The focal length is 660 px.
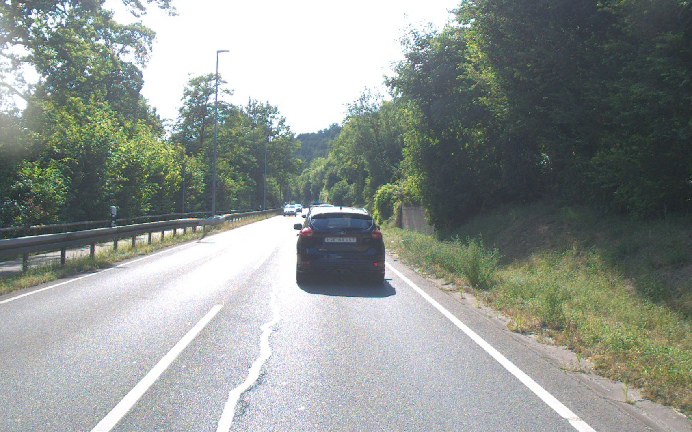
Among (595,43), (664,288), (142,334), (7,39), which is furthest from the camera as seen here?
(7,39)

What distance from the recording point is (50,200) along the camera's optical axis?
867 inches

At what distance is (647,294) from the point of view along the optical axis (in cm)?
947

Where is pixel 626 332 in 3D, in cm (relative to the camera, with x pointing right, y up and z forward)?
(297, -118, 704)

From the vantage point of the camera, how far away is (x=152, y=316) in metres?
8.96

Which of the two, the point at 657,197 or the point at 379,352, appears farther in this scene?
the point at 657,197

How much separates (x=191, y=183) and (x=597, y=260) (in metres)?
35.6

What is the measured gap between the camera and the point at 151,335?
7.56 m

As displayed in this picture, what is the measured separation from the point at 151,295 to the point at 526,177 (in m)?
14.7

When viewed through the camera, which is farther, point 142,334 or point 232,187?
point 232,187

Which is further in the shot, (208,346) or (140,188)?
(140,188)

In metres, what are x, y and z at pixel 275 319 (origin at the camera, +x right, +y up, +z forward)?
(-0.92, -1.30, 8.65)

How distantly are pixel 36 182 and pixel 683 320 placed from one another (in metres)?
19.1

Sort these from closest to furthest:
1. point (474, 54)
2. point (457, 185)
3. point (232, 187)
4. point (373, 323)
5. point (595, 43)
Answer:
point (373, 323)
point (595, 43)
point (474, 54)
point (457, 185)
point (232, 187)

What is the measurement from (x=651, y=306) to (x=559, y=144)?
870 centimetres

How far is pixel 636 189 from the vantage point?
1298 cm

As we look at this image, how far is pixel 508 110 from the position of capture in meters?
16.4

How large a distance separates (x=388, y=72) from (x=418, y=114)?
2303mm

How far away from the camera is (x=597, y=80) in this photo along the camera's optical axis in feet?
42.8

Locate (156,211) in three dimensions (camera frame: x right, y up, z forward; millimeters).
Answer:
(-10467, 267, 36078)

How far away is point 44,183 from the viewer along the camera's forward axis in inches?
900

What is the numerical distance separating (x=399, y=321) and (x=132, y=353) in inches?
144

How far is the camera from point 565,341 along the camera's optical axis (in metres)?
7.49
